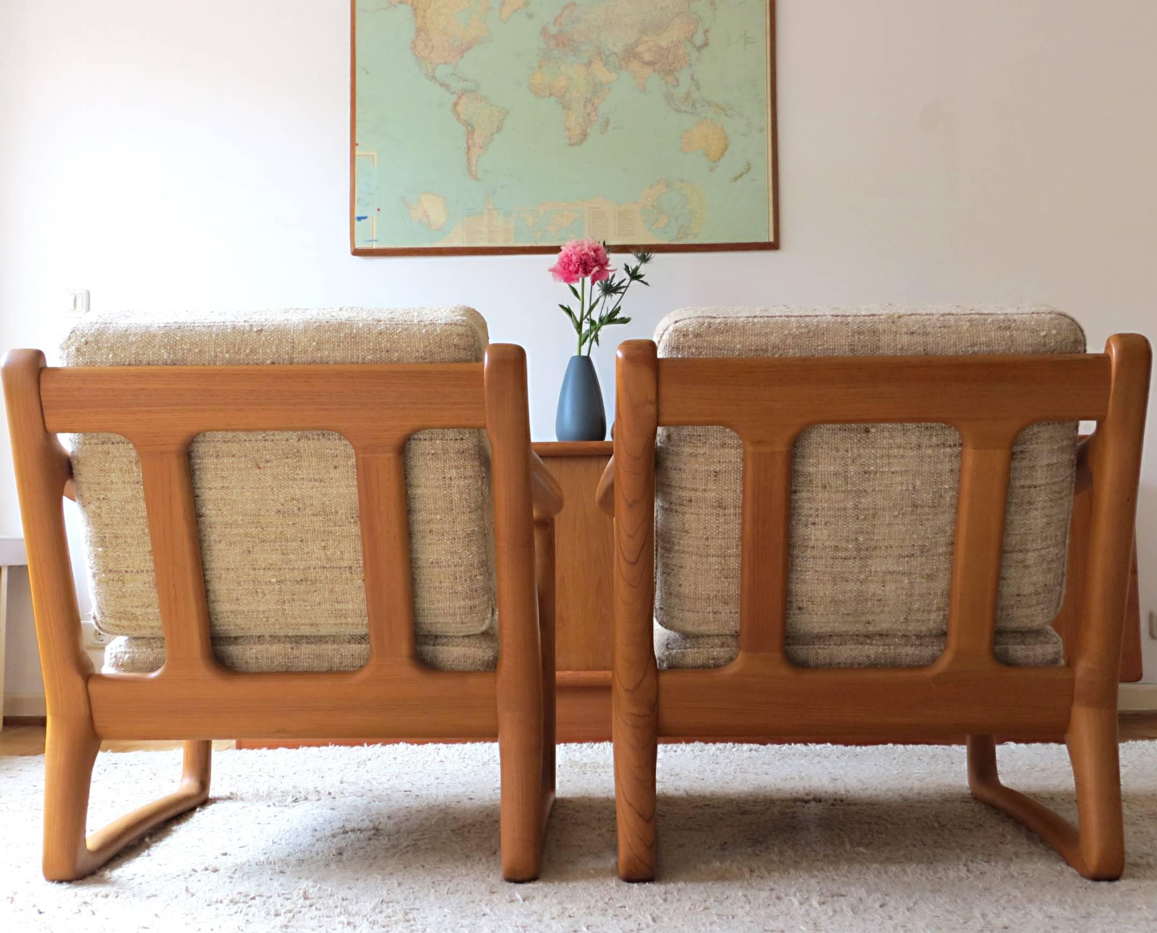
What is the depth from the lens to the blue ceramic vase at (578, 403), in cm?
232.0
